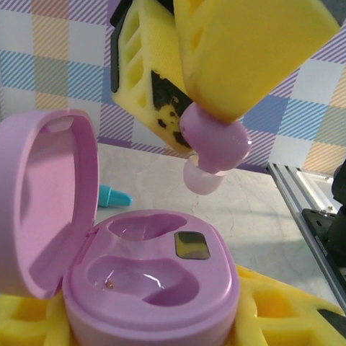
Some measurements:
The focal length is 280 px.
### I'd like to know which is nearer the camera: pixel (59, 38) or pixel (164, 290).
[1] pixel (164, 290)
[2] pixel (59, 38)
1

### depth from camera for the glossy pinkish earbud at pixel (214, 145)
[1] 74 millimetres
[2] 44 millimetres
1

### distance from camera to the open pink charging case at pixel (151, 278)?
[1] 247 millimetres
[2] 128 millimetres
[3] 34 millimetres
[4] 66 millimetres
4

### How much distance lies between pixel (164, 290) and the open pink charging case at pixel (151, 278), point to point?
5 millimetres

